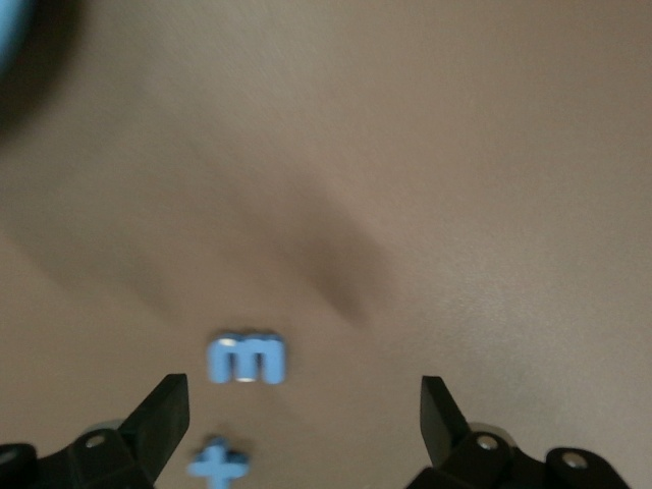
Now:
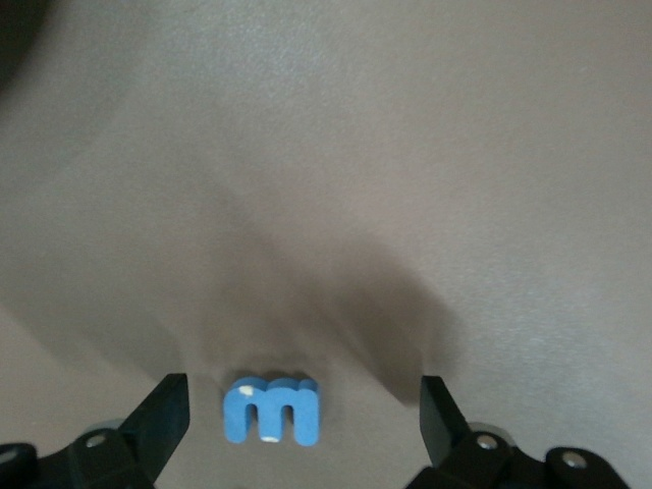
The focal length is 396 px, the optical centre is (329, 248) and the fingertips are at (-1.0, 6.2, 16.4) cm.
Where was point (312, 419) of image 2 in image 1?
[279, 363]
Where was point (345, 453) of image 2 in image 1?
[305, 389]
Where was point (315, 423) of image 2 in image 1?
[282, 366]
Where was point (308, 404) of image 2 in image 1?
[275, 351]
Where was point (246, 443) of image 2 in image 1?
[225, 383]
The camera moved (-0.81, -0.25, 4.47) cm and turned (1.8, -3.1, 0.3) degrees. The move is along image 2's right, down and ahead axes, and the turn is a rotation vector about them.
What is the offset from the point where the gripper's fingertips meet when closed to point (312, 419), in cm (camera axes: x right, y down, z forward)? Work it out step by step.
Same point in image 1: (279, 363)
Lens distortion: small
Corrected for the turn = (279, 363) rotated by (-1.8, 3.1, -0.3) degrees = (301, 376)
Disparity in y = 376 - 419 = -43 px
Pixels from centre = 376 - 248 = 128 px
Depth = (focal length × move down - pixels from centre × move ahead) / disparity = (396 × (-0.25) - 128 × 4.47) / (-43) = (-99 - 572.16) / (-43) = -671.16 / (-43) = 15.6 cm
Right of the camera = (x - centre x) × depth / focal length = (312 - 329) × 15.6 / 396 = -0.7 cm
Down from the camera = (y - centre y) × depth / focal length = (419 - 248) × 15.6 / 396 = 6.7 cm
From the fingertips = (right, down, depth) - fingertips = (-0.7, 6.7, 15.6) - (-1.0, 6.2, 16.4) = (0.3, 0.5, -0.8) cm
Would the fingertips close on that exact spot? yes
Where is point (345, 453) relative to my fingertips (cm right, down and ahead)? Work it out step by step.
Same point in image 1: (305, 389)
Lens distortion: small
Corrected for the turn = (305, 389) rotated by (-1.8, 3.1, -0.3) degrees = (327, 403)
Disparity in y = 403 - 453 = -50 px
Pixels from centre = 403 - 248 = 155 px
Depth = (focal length × move down - pixels from centre × move ahead) / disparity = (396 × (-0.25) - 155 × 4.47) / (-50) = (-99 - 692.85) / (-50) = -791.85 / (-50) = 15.8 cm
Right of the camera = (x - centre x) × depth / focal length = (345 - 329) × 15.8 / 396 = 0.6 cm
Down from the camera = (y - centre y) × depth / focal length = (453 - 248) × 15.8 / 396 = 8.2 cm
From the fingertips = (right, down, depth) - fingertips = (0.6, 8.2, 15.8) - (-1.0, 6.2, 16.4) = (1.6, 2.0, -0.6) cm
Would the fingertips close on that exact spot? no
